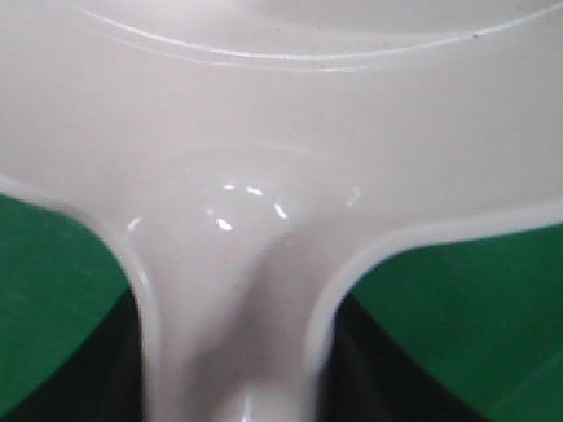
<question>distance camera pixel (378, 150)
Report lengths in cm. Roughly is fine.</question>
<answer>12 cm</answer>
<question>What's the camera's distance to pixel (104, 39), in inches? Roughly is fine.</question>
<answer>6 in</answer>
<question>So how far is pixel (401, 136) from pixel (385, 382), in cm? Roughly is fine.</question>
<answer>5 cm</answer>
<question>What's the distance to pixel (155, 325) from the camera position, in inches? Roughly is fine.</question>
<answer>4 in</answer>
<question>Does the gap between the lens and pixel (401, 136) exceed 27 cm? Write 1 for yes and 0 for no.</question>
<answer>0</answer>
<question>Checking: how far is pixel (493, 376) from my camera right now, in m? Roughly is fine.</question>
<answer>0.20 m</answer>
